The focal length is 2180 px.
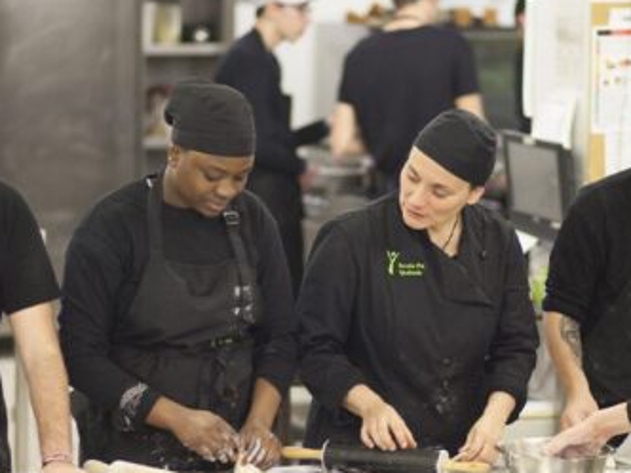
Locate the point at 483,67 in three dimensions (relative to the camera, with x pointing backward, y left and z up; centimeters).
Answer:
(-1074, -83, 83)

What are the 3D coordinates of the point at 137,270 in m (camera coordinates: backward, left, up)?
(-4.56, 0.37, -0.07)

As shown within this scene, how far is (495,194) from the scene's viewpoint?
8.58 meters

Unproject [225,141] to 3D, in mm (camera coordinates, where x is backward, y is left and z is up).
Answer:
(-4448, 184, 193)

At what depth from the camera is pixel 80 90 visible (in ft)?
36.1

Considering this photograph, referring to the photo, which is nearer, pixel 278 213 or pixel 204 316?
pixel 204 316

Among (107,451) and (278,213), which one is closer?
(107,451)

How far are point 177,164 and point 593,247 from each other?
3.33ft

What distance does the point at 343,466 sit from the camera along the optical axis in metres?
4.43

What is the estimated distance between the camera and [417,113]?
8.61 metres

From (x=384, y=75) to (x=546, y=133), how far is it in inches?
89.2

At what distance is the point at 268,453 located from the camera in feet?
14.9

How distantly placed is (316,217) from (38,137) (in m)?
2.06

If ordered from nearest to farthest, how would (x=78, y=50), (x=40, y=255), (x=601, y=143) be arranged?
(x=40, y=255) → (x=601, y=143) → (x=78, y=50)

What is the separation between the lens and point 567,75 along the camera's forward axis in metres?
6.37

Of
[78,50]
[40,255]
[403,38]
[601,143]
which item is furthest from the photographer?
[78,50]

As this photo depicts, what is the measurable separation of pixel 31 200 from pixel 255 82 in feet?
7.98

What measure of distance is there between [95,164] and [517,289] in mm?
6487

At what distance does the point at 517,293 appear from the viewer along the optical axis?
189 inches

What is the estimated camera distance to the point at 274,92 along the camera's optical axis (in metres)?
8.74

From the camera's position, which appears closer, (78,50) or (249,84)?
(249,84)

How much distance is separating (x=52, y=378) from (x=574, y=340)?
1.26m

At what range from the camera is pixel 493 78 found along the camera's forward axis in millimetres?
10719
